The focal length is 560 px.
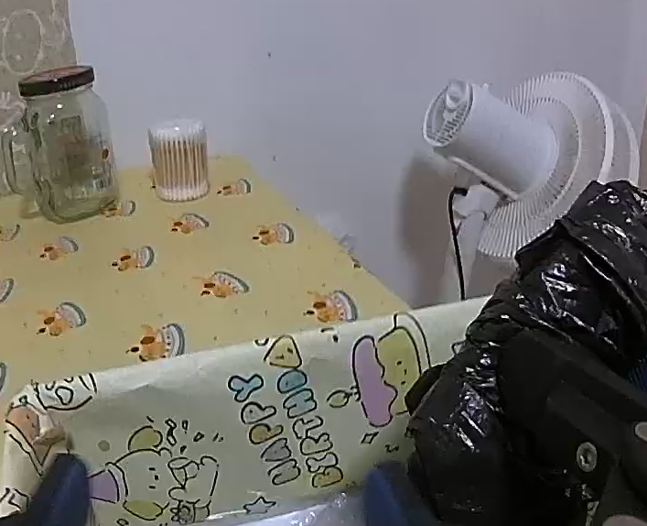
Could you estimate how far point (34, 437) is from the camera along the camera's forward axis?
0.481ft

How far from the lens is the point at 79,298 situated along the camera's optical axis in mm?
387

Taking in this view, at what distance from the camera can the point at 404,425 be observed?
217mm

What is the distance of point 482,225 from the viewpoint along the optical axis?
0.736 metres

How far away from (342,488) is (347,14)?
2.036ft

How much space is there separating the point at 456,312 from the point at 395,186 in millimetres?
648

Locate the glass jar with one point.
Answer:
(70,148)

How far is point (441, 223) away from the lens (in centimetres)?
91.9

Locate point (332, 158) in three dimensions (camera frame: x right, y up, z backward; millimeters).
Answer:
(15, 142, -766)

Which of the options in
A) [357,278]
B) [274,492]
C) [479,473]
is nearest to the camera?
[479,473]

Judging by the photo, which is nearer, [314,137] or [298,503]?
[298,503]

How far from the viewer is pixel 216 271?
425mm

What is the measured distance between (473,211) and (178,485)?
1.965ft

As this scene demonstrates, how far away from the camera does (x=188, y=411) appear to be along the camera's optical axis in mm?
177

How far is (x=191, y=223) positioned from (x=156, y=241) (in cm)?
4.6

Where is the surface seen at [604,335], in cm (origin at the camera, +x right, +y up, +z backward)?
(6.4, -1.4, -11.5)

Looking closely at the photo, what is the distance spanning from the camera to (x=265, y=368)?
183 millimetres

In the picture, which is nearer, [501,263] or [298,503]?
[298,503]

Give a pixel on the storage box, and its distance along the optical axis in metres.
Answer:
(217, 403), 0.180 metres
